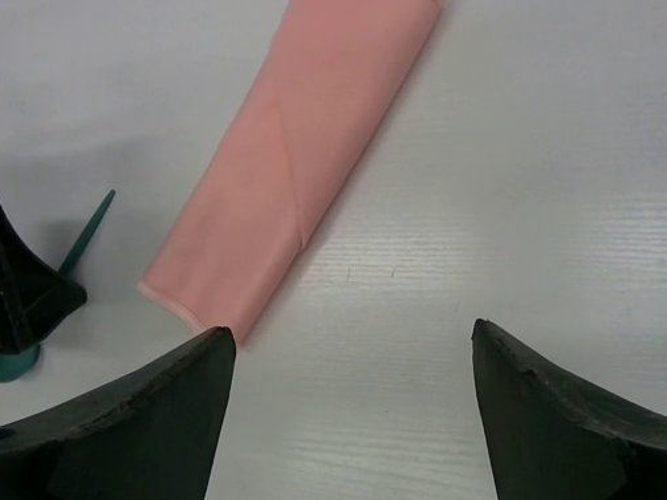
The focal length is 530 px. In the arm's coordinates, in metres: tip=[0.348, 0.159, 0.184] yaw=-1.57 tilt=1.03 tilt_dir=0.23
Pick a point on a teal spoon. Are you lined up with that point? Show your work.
Teal spoon: at (3, 368)
Where the gripper would land if it went straight down: (461, 332)
Error right in the picture ~ -0.361 m
Error up in the picture ~ -0.025 m
Picture right, in the arm's axes = (cos(yaw), sin(yaw)) = (cos(-1.57), sin(-1.57)) = (0.001, -1.000)
Picture up, in the arm's axes = (-sin(yaw), cos(yaw)) = (1.000, 0.001)
Move = error right * picture right + error up * picture up = -0.361 * (0.001, -1.000) + (-0.025) * (1.000, 0.001) = (-0.025, 0.361) m
New position = tip + move = (0.348, 0.159) + (-0.025, 0.361) = (0.323, 0.520) m
Length of the move = sqrt((-0.025)**2 + 0.361**2) = 0.362 m
Lined up (within 0.02 m)? 0.362 >= 0.02, so no
